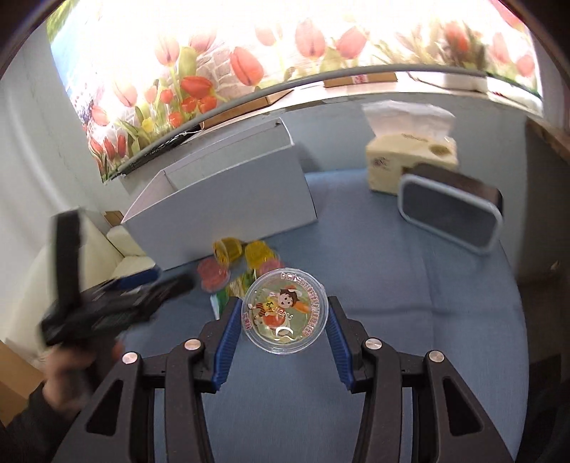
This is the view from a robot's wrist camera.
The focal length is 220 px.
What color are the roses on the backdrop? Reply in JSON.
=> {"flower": "tulips, not roses", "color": "orange-red and pink"}
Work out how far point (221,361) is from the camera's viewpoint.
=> 0.07 m
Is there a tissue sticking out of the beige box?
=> Yes, white tissue is sticking out of the top of the beige box.
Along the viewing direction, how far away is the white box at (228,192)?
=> 0.27 m
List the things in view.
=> Open bin, tissue box, grey-faced object, small round-lidded items, gripper, tulip-print backdrop, tabletop
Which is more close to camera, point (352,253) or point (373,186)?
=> point (352,253)
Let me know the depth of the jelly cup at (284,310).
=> 0.11 m
